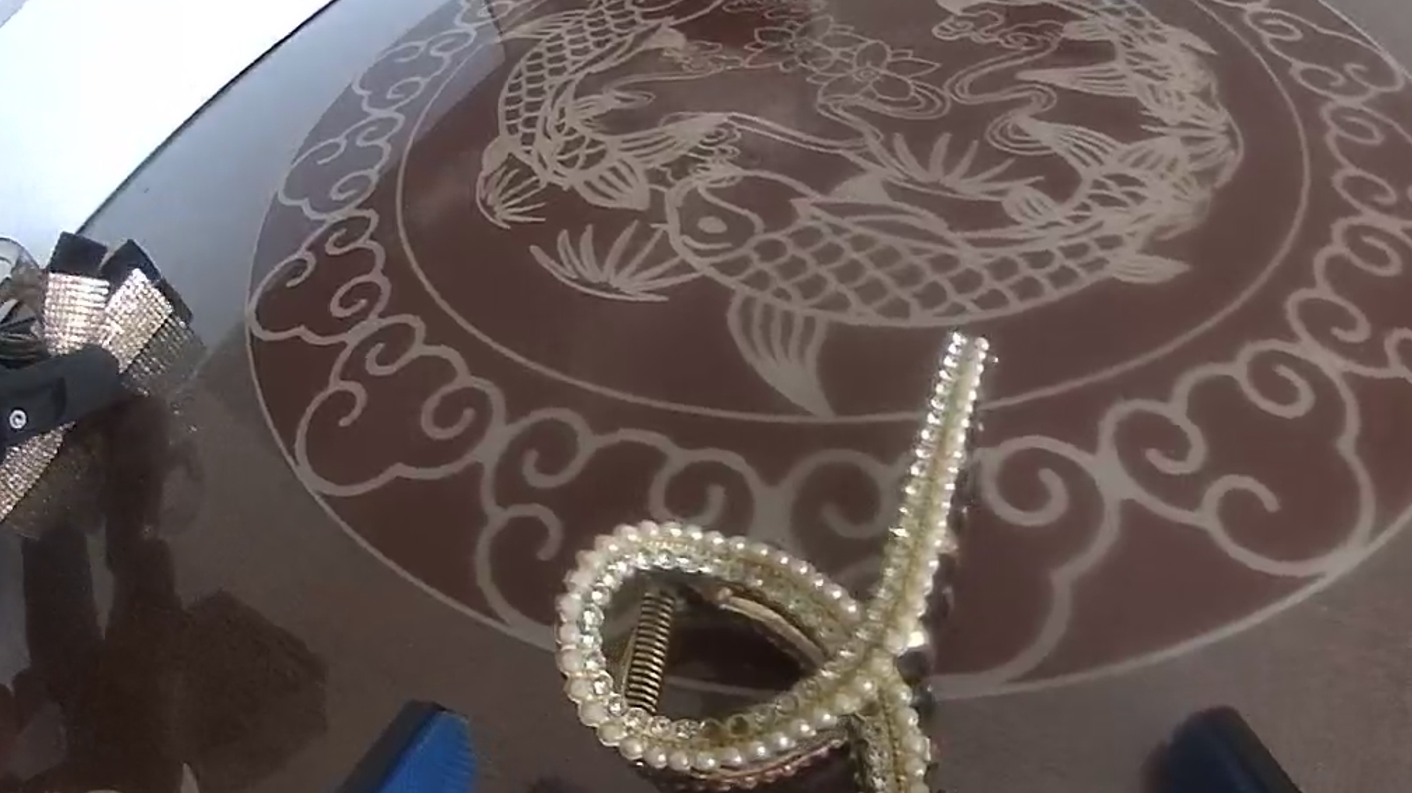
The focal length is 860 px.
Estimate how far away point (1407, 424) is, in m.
0.137
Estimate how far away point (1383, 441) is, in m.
0.136
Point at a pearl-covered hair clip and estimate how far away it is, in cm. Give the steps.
Pixel: (799, 628)
Edge pixels: (571, 702), (923, 716)
Apparent size = √((923 − 571)² + (716 − 702)²) = 352 px
Actual size ≈ 4.1 cm
Distance from the camera = focal length × actual size / apparent size = 860 × 4.1 / 352 = 10.0 cm
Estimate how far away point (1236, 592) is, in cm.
12.6
